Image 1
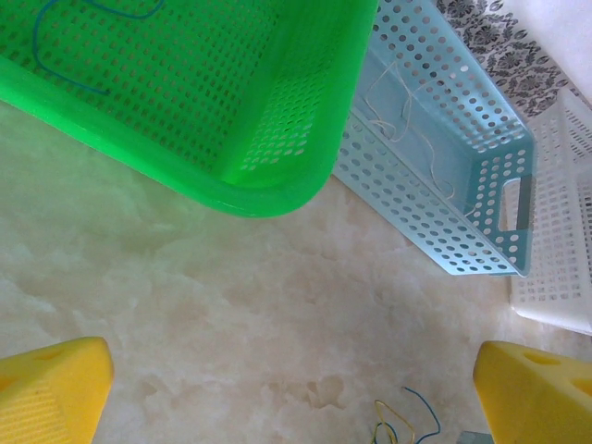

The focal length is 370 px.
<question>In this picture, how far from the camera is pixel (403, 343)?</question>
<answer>It's about 37.1 cm away.</answer>
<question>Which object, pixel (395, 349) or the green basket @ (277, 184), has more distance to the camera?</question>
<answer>Pixel (395, 349) is the more distant one.</answer>
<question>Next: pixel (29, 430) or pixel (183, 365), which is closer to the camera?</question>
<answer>pixel (29, 430)</answer>
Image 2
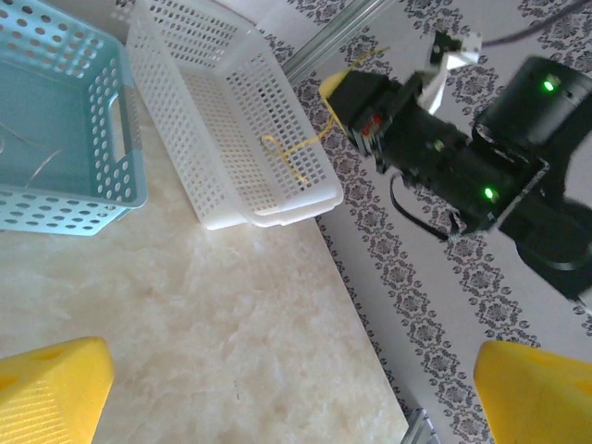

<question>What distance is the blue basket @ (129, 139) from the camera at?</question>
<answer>Around 34.4 cm.</answer>
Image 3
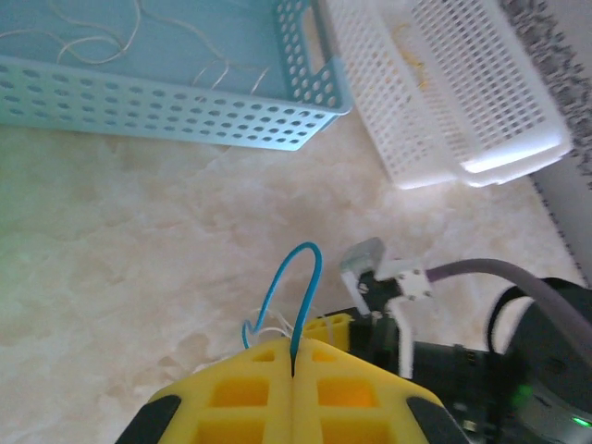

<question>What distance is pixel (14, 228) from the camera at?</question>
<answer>Somewhere near 25.0 cm.</answer>
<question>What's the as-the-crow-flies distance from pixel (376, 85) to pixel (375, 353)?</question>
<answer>My estimate is 28.0 cm.</answer>
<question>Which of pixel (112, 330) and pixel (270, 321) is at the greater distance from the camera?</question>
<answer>The more distant is pixel (270, 321).</answer>
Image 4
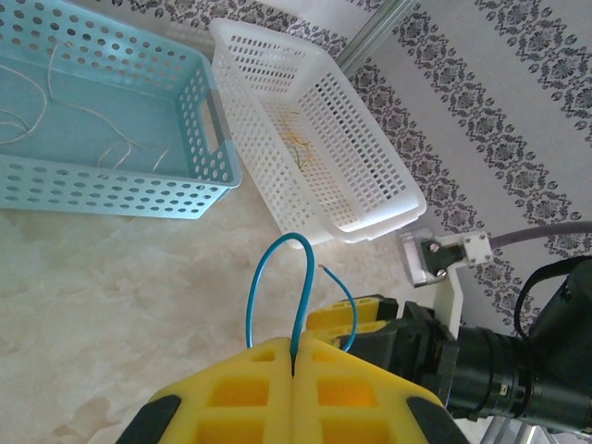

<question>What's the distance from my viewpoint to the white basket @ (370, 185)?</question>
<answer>It's 61.7 cm away.</answer>
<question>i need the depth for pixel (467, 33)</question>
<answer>About 64.9 cm.</answer>
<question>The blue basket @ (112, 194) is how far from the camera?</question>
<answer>Looks like 33.1 cm.</answer>
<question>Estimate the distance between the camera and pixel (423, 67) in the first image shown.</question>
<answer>About 43.6 cm from the camera.</answer>
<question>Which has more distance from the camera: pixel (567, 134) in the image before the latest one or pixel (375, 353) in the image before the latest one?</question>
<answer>Pixel (567, 134) in the image before the latest one, it's more distant.</answer>
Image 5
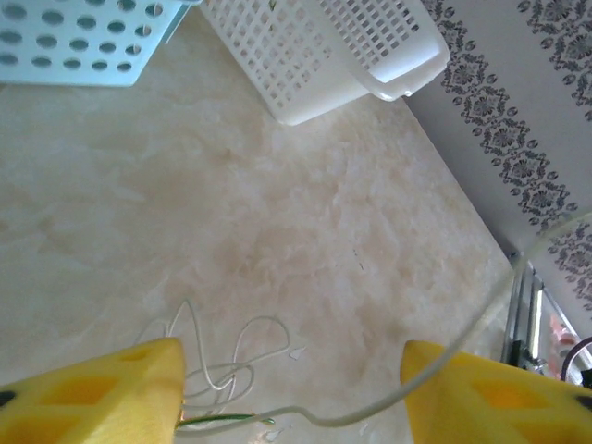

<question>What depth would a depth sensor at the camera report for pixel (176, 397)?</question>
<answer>About 9.0 cm from the camera.</answer>
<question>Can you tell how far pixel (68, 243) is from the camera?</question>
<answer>Close to 18.5 cm.</answer>
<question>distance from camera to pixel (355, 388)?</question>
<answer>Its depth is about 26.9 cm.</answer>
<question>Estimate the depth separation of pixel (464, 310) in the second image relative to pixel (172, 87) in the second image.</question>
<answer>21.5 cm farther.</answer>
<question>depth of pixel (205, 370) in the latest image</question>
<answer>The camera is 20.1 cm from pixel (205, 370) in the latest image.</answer>
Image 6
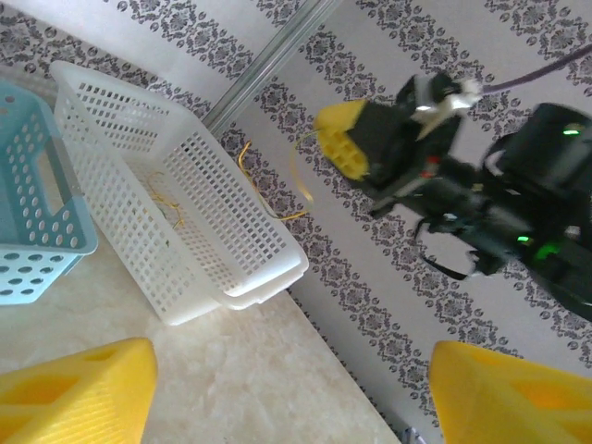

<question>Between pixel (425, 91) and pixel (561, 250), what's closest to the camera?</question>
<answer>Pixel (561, 250), by the look of it.</answer>
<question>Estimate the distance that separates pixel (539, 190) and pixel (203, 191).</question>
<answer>roughly 47.0 cm</answer>
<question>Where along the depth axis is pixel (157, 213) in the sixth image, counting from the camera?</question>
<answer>About 35.1 cm.</answer>
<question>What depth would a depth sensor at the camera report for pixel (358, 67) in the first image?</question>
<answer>It's 26.3 cm away.</answer>
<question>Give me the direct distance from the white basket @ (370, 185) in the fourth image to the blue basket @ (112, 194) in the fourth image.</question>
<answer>Somewhere around 41.5 cm.</answer>
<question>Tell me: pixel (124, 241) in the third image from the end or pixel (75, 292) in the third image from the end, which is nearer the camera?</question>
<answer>Going with pixel (75, 292) in the third image from the end.</answer>
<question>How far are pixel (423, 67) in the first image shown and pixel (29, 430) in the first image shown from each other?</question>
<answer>They're about 48.1 cm apart.</answer>
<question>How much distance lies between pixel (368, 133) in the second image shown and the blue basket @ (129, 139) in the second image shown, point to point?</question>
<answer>roughly 22.1 cm</answer>
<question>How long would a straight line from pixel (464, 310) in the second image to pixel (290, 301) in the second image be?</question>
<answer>About 32.4 cm.</answer>
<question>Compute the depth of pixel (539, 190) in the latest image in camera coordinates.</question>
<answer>Approximately 28.4 cm.</answer>
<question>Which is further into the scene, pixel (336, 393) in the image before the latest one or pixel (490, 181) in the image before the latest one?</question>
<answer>Pixel (490, 181) in the image before the latest one is further.</answer>
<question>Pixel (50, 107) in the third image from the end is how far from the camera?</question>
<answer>About 38.1 cm from the camera.</answer>
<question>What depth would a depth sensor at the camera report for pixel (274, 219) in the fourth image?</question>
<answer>Pixel (274, 219) in the fourth image sits about 50.4 cm away.</answer>
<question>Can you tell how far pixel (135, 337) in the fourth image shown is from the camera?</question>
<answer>Its depth is about 32.3 cm.</answer>
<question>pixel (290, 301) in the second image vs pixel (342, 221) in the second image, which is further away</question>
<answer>Pixel (342, 221) in the second image, I'd say.</answer>
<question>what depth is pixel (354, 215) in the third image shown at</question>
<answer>It's roughly 39.2 cm from the lens.</answer>
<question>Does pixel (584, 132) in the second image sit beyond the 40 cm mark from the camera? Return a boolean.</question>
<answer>False</answer>
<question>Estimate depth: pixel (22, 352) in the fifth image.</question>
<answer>It's roughly 15.6 cm from the lens.</answer>
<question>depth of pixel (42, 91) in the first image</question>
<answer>About 14.9 cm.</answer>
